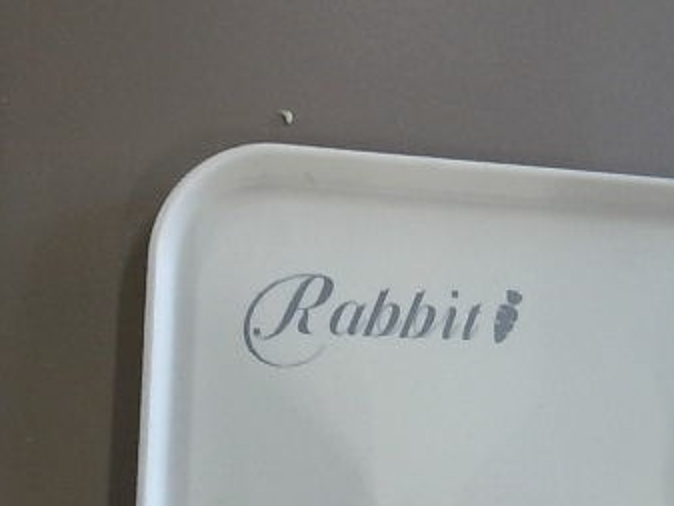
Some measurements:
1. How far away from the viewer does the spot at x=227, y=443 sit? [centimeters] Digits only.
25.9
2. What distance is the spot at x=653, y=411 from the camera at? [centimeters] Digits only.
30.2
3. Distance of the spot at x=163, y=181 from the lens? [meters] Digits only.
0.266
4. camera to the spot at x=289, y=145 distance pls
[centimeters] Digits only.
27.9
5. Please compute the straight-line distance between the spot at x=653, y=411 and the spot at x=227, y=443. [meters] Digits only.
0.139
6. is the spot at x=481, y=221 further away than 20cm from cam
Yes
